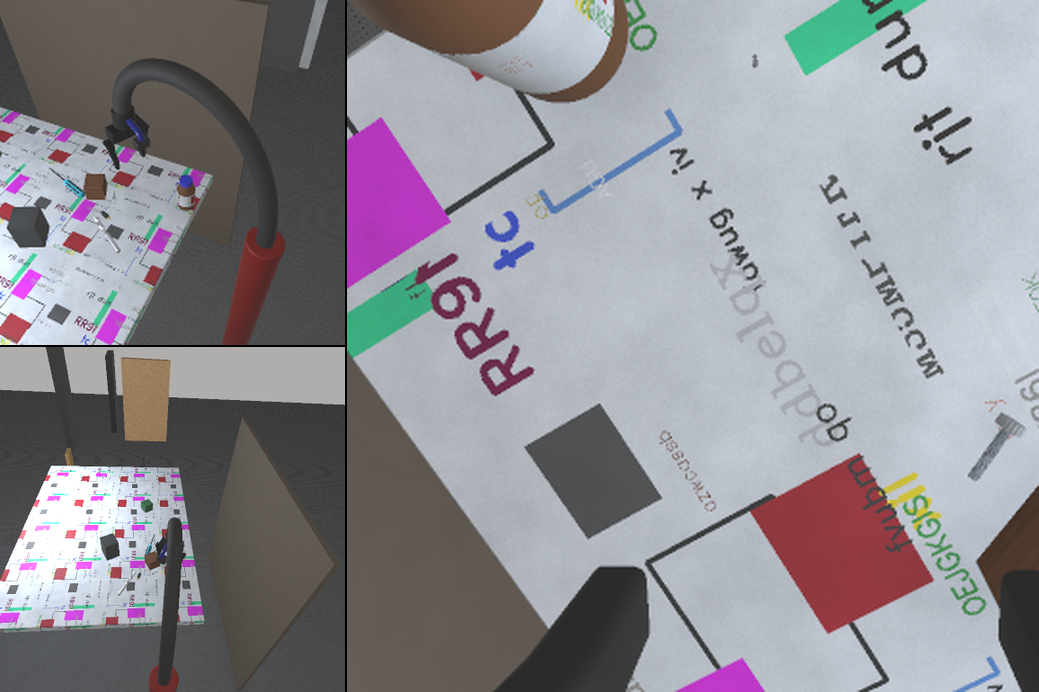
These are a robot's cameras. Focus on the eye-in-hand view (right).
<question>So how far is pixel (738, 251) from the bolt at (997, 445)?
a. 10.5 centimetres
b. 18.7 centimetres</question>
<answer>a</answer>
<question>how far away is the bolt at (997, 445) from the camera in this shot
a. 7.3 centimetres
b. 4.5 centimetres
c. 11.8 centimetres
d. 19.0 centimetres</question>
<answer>d</answer>
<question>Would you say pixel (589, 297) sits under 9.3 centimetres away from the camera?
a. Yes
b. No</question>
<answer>b</answer>
